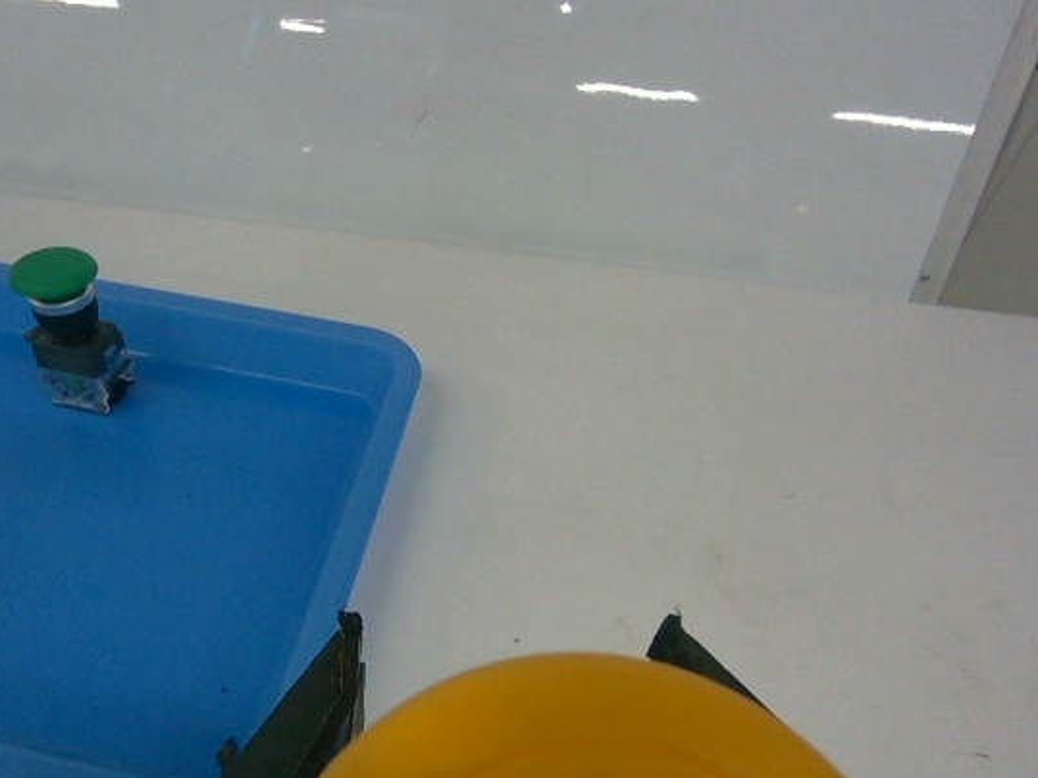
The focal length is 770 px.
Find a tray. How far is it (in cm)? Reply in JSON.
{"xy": [60, 597], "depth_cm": 31.3}
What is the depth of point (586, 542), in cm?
35.8
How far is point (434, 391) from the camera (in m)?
0.42
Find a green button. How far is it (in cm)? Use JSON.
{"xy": [51, 274], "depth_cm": 34.1}
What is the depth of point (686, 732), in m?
0.09
